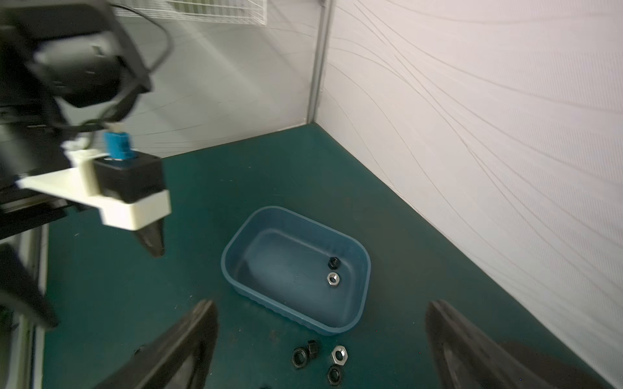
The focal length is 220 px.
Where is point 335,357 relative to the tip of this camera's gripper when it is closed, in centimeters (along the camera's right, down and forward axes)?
(2.9, 20.2, 25.7)

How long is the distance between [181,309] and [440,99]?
2.124 ft

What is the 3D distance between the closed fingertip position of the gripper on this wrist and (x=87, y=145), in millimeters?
226

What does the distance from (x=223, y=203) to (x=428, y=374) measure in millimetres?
512

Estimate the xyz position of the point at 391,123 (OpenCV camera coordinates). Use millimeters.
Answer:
(209, -174, 616)

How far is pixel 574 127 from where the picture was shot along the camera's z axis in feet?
1.17

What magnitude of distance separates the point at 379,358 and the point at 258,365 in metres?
0.20

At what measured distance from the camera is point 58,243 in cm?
39.3

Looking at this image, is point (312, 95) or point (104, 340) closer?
point (104, 340)

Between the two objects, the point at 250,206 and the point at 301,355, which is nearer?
the point at 301,355

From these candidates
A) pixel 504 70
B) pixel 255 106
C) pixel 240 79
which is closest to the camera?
pixel 504 70

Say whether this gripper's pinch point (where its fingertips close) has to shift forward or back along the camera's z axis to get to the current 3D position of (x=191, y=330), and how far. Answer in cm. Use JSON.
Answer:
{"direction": "back", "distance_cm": 1.7}

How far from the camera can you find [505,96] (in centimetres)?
41.2

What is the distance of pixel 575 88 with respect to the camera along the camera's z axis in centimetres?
34.5

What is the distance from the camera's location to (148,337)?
0.33m

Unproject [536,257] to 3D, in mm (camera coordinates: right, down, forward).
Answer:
(442, 128, 438)

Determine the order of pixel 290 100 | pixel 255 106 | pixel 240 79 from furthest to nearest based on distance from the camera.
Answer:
pixel 290 100 → pixel 255 106 → pixel 240 79

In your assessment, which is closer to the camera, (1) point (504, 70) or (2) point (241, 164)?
(1) point (504, 70)

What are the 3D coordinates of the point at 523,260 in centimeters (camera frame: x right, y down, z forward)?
(43.2, 13.8, 45.7)

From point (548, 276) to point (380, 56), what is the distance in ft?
1.95

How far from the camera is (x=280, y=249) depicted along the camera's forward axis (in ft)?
1.54

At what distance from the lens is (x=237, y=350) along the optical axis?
33.7cm

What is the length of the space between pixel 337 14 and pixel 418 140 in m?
0.44

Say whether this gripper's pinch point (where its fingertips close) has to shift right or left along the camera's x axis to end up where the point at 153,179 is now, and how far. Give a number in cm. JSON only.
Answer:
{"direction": "left", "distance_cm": 12.9}

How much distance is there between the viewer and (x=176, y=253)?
0.42 m

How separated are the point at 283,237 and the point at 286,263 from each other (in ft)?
0.20

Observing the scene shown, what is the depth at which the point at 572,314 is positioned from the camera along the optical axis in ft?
1.38
